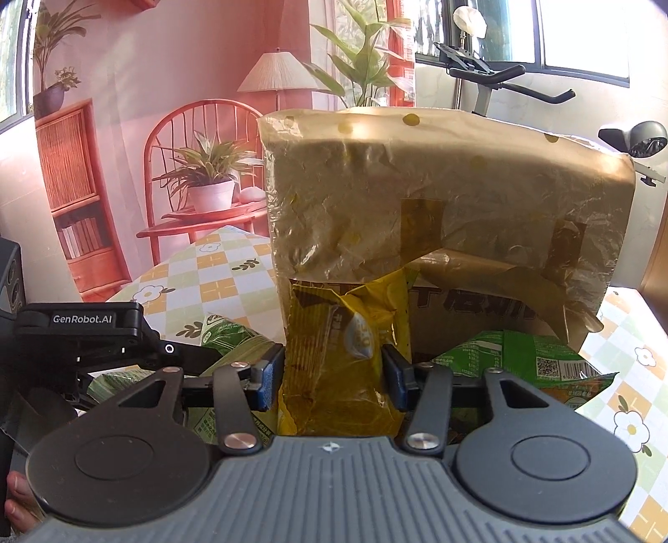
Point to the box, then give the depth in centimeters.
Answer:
(439, 196), 19.2 centimeters

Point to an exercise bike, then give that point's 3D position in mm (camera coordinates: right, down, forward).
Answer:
[501,75], at (479, -564, 648)

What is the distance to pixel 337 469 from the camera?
1.91 inches

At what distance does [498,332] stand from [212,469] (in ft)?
0.609

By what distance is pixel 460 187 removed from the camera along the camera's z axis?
184mm

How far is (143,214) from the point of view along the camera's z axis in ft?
2.549

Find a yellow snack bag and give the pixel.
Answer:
(329, 317)

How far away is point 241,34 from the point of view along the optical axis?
25.56 inches

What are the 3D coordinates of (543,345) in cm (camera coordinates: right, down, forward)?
(13.9, 4.6, 16.5)

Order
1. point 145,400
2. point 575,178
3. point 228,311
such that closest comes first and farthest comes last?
point 145,400 → point 575,178 → point 228,311

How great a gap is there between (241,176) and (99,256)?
51.0cm

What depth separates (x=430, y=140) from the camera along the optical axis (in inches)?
6.77

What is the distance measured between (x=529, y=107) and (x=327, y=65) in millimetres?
871

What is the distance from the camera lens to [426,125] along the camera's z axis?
0.170 m

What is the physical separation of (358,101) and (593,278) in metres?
0.906

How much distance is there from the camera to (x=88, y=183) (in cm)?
65.6

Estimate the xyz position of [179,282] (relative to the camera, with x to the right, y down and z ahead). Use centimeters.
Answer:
(-24.4, 1.2, 46.2)

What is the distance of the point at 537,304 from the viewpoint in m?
0.201

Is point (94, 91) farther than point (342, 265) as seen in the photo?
Yes

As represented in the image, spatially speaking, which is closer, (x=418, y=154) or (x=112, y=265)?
(x=418, y=154)
